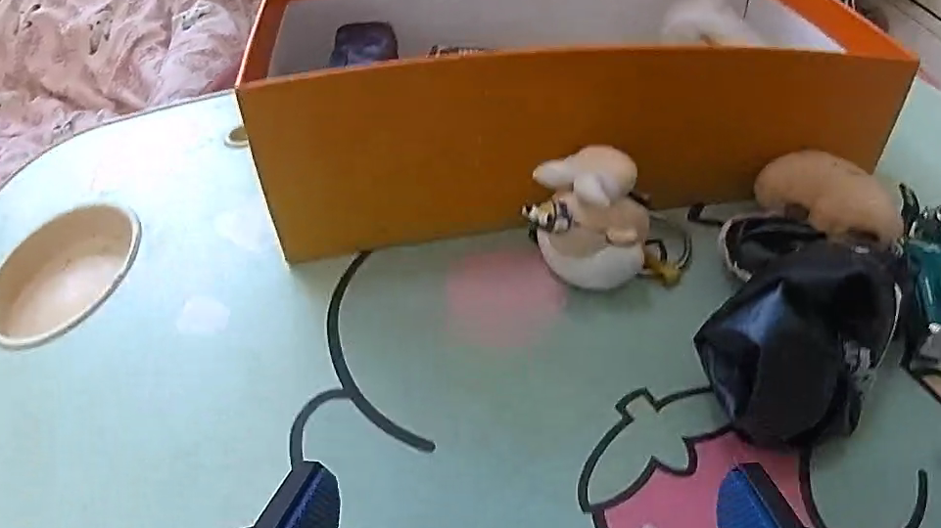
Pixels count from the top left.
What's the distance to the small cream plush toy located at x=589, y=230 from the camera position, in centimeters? Approx. 16.4 cm
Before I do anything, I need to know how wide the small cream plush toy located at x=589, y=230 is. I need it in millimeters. Approx. 31 mm
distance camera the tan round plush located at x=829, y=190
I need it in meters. Approx. 0.178 m
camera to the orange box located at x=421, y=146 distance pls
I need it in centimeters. Approx. 16.6 cm
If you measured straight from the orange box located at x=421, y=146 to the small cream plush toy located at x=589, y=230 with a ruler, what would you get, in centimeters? Approx. 5.3 cm
